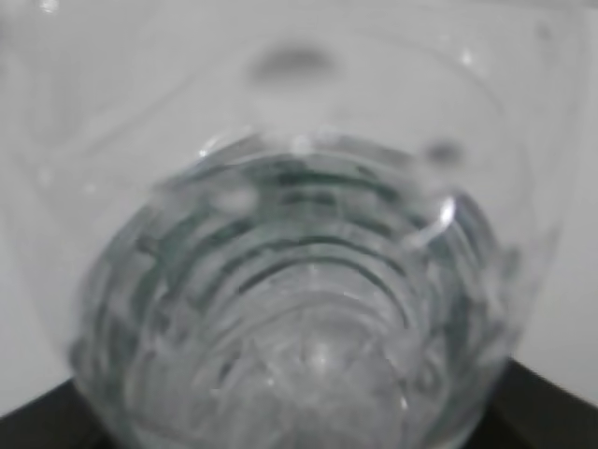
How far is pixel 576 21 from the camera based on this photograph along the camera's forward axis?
32.6cm

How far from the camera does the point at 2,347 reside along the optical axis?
0.160 metres

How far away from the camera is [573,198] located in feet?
0.668

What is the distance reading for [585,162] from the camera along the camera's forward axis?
221 mm

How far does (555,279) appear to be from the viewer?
0.568ft

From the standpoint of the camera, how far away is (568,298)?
167mm

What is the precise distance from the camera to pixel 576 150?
0.750 ft

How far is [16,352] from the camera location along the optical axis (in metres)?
0.159

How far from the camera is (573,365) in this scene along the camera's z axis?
0.488ft
